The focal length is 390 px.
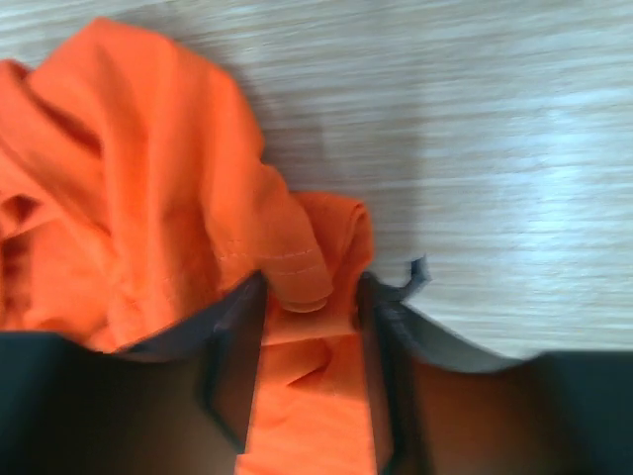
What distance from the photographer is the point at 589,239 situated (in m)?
0.128

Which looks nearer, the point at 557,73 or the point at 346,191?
the point at 557,73

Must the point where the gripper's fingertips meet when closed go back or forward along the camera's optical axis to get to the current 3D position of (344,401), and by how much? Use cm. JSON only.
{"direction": "forward", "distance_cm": 2.4}

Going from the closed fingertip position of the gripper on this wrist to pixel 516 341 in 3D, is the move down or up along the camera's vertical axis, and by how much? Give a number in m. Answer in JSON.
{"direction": "down", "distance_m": 0.022}

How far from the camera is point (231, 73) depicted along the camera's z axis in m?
0.137

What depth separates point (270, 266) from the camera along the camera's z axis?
13.9cm

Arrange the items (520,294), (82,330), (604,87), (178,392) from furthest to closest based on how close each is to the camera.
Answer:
1. (82,330)
2. (520,294)
3. (604,87)
4. (178,392)

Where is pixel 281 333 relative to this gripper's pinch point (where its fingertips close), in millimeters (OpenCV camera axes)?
(-11, 20, 1)

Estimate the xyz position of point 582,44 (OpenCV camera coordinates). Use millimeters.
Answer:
(75, -55, 109)

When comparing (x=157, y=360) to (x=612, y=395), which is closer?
(x=612, y=395)

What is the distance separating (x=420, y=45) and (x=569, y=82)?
45 mm

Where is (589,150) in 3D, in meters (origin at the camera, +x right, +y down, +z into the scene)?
(0.084, -0.027, 0.119)

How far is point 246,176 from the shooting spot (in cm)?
13.4

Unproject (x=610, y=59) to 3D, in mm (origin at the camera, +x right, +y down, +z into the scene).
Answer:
(83, -50, 109)

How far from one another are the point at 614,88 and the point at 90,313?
23.0cm

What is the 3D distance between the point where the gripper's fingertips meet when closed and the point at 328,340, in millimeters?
26

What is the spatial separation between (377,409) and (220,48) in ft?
0.417

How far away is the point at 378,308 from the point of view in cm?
10.9

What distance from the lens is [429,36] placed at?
118mm

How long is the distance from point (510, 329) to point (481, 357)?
0.275 feet

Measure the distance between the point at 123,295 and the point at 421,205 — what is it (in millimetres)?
133

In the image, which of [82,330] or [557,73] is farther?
[82,330]

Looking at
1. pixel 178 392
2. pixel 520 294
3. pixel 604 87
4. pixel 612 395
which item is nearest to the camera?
pixel 612 395

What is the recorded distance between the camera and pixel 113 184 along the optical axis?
0.144m

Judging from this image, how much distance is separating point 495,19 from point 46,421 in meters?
0.135

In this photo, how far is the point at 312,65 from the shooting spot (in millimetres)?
130

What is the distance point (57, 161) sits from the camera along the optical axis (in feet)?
0.491
